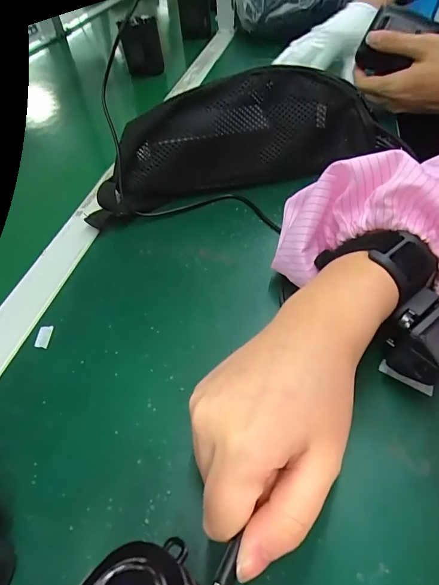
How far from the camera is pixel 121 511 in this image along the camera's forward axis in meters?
0.198

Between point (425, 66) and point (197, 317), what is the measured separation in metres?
0.392

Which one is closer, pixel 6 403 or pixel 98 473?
pixel 98 473

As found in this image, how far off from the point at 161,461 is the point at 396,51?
505mm

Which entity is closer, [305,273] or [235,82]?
[305,273]

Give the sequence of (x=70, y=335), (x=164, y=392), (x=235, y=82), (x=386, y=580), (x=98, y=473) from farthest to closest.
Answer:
(x=235, y=82) > (x=70, y=335) > (x=164, y=392) > (x=98, y=473) > (x=386, y=580)

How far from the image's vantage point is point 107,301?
30.2 cm

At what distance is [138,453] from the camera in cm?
21.8

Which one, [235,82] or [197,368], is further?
[235,82]

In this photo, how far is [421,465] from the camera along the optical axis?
205mm

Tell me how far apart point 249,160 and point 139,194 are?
11.9cm

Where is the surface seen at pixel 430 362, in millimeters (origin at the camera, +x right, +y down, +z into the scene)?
(119, 39, 205)

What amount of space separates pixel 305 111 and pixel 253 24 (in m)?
0.480

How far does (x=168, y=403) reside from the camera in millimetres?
239

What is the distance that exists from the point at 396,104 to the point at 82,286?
42.8cm

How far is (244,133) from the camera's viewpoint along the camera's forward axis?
1.218ft

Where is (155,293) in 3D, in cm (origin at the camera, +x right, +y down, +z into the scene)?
(-5.3, 0.1, 30.6)

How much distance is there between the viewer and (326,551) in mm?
180

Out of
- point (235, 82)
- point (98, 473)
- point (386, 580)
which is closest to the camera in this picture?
point (386, 580)

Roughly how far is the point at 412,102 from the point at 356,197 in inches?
11.07

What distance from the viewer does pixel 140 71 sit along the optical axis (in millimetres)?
666

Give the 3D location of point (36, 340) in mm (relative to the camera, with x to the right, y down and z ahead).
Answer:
(-140, 36, 279)

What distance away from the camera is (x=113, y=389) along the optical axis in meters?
0.249
